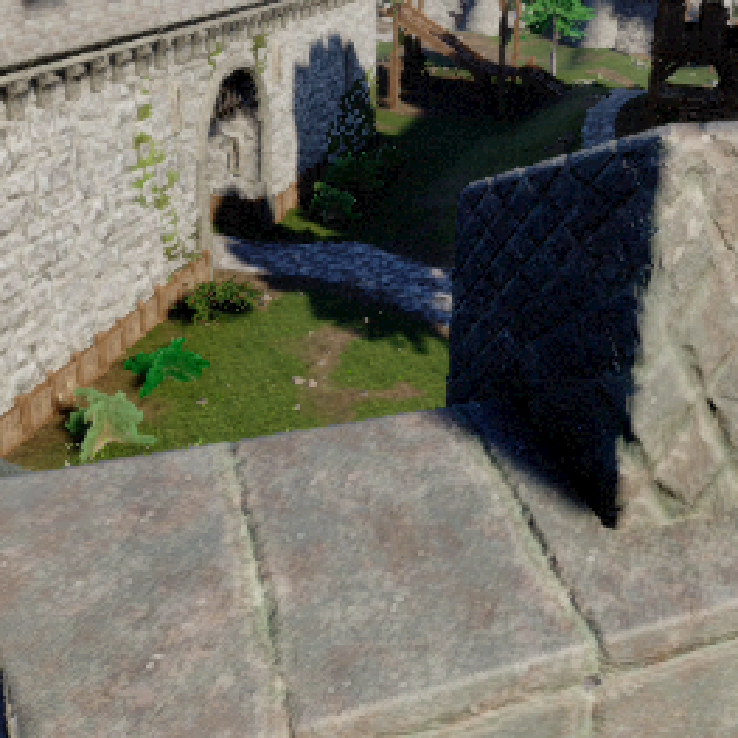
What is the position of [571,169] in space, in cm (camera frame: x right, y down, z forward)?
(49, -48, 207)

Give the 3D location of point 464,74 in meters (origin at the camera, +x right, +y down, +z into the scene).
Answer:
(6.27, -19.18, 56.00)

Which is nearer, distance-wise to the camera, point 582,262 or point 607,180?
point 607,180

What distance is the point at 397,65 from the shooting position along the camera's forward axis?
49.9 m

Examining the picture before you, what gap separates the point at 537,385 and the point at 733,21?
73240 mm

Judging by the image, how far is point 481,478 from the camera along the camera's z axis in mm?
2350

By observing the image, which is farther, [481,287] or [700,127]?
[481,287]

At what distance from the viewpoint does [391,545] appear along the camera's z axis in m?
2.15

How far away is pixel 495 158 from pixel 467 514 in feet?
133

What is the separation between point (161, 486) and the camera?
7.77 feet

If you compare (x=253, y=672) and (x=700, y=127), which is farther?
(x=253, y=672)

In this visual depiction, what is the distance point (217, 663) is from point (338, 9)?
39.3 meters

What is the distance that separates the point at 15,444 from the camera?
22.2 m

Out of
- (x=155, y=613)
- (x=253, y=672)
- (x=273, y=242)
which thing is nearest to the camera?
(x=253, y=672)

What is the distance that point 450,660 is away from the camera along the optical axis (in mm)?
1855

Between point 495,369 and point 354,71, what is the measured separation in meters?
41.1

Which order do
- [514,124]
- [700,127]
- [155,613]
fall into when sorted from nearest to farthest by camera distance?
1. [700,127]
2. [155,613]
3. [514,124]

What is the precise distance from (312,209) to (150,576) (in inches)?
1337

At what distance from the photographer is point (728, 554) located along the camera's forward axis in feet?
6.77

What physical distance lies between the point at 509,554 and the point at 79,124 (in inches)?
878

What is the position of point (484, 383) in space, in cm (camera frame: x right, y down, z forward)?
(38, 3, 289)

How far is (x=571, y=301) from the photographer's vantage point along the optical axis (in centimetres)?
217

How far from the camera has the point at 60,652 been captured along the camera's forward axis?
194cm
